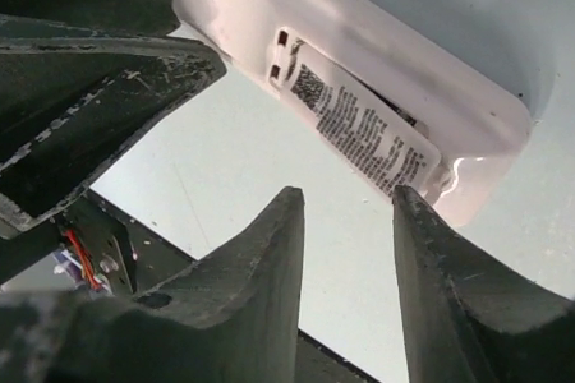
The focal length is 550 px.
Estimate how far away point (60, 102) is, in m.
0.17
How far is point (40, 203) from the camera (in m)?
0.17
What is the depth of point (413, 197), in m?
0.13
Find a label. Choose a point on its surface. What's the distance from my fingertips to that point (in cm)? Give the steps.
Where the fingertips would meet: pixel (348, 198), depth ≈ 14.9 cm
Label: pixel (367, 132), depth ≈ 16.0 cm
Forward = object depth - fingertip depth = 16.0 - 14.9 = 1.1 cm
Right of the fingertips ≈ 0.5 cm
Down from the fingertips ≈ -1.8 cm
Distance = √(forward² + right² + down²) = √(1.1² + 0.5² + (-1.8)²) = 2.2 cm
